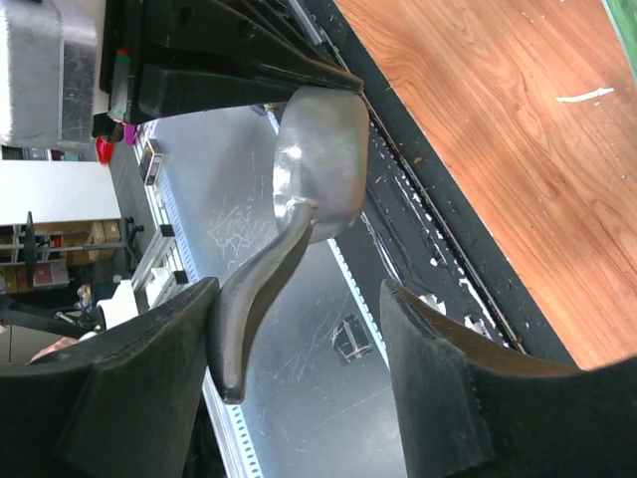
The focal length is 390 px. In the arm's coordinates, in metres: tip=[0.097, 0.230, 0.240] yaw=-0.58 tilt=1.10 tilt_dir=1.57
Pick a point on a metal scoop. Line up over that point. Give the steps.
Metal scoop: at (323, 134)
Spot straight below the gripper: (298, 287)
Error right in the image ≈ -0.015 m (as if seen from straight overhead; perspective puts the point's pixel right of the landing spot)
Error up in the image ≈ 0.065 m
Image right, in the arm's axes = (cos(yaw), sin(yaw)) = (cos(-0.58), sin(-0.58)) = (0.836, -0.548)
Image up, in the arm's axes = (-sin(yaw), cos(yaw)) = (0.548, 0.836)
Move = error right × image right + error up × image up = -0.015 × (0.836, -0.548) + 0.065 × (0.548, 0.836) = (0.023, 0.063) m
New position = tip + move = (0.097, 0.230) + (0.023, 0.063) = (0.120, 0.293) m
Distance to move = √(0.023² + 0.063²) = 0.067 m
Already lined up (within 0.02 m)? 0.067 ≥ 0.02, so no
